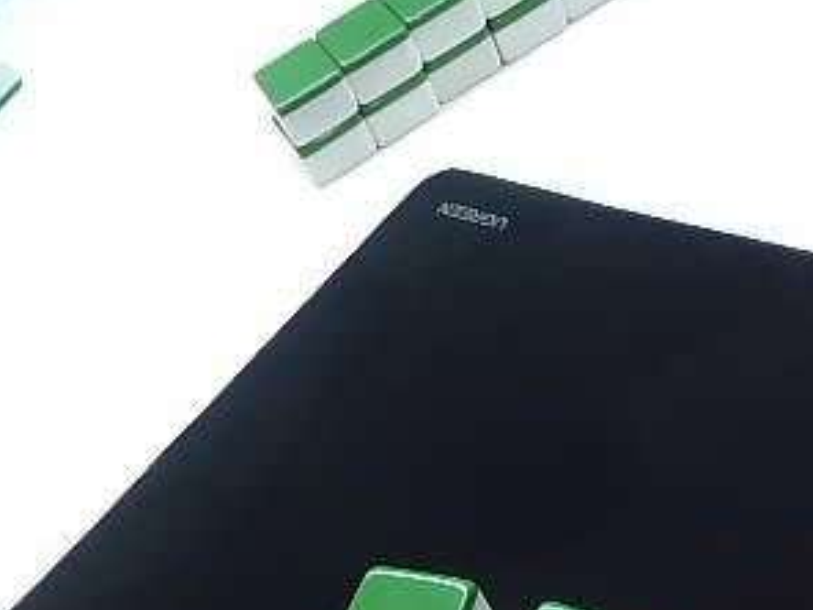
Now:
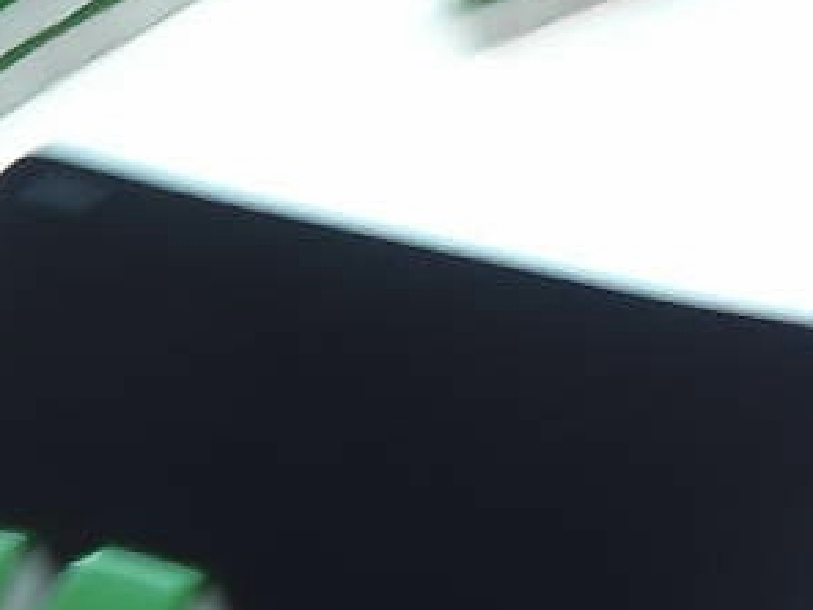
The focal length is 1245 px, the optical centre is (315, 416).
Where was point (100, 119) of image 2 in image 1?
[503, 140]
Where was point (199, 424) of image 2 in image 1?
[627, 463]
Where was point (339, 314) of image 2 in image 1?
[773, 352]
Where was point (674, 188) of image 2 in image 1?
out of view
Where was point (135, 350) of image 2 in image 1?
[556, 383]
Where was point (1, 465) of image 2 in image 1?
[429, 495]
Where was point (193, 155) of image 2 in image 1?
[603, 177]
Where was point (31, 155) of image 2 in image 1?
[437, 179]
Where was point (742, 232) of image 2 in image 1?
out of view
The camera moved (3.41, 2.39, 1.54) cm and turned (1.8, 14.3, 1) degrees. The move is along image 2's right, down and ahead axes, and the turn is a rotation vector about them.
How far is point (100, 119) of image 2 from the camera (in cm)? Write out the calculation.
In image 1: (503, 140)
Lens distortion: small
Without the rotation = (503, 140) rotated by (-1.8, -14.3, -1) degrees = (186, 182)
Disparity in x = 186 - 100 = 86 px
Pixels from centre = 186 - 315 = -129 px
Depth = (focal length * move right - pixels from centre * move ahead) / disparity = (1245 * 3.41 - (-129) * 1.54) / 86 = (4245.45 - (-198.66)) / 86 = 4444.11 / 86 = 51.7 cm
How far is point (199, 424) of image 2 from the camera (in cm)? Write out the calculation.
In image 1: (627, 463)
Lens distortion: small
Without the rotation = (627, 463) rotated by (-1.8, -14.3, -1) degrees = (311, 498)
Disparity in x = 311 - 199 = 112 px
Pixels from centre = 311 - 315 = -4 px
Depth = (focal length * move right - pixels from centre * move ahead) / disparity = (1245 * 3.41 - (-4) * 1.54) / 112 = (4245.45 - (-6.16)) / 112 = 4251.61 / 112 = 38.0 cm
